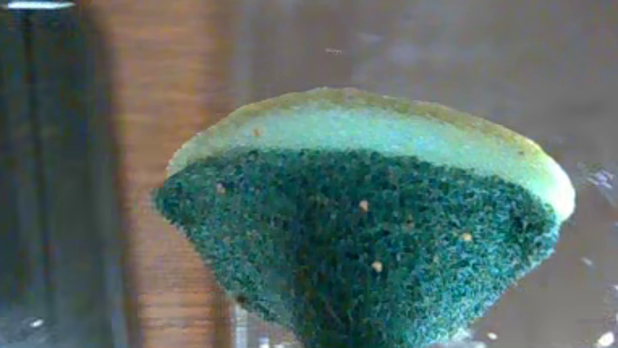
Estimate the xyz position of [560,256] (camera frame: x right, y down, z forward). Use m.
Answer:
(0.130, 0.043, 0.258)

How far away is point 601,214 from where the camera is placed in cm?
25.1

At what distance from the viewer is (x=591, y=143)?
241 millimetres

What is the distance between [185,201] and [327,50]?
6.33 inches

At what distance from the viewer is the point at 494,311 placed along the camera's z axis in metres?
0.267

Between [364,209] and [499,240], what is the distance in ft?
0.069

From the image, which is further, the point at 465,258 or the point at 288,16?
the point at 288,16

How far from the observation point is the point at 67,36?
0.771 feet

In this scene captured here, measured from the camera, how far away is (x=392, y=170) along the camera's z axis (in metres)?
0.071

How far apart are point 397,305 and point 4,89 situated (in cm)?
22.7

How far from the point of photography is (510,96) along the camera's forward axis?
23.5 cm

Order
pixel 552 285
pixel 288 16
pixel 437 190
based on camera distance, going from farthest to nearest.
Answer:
1. pixel 552 285
2. pixel 288 16
3. pixel 437 190

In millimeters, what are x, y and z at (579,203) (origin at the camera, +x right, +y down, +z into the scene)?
(136, 15, 249)

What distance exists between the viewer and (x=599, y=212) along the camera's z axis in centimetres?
25.0

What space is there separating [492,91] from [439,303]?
0.599ft

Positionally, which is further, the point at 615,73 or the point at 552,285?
the point at 552,285

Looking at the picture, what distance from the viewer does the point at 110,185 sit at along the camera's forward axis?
253 millimetres

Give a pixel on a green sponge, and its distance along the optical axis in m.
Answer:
(363, 227), 0.072 m
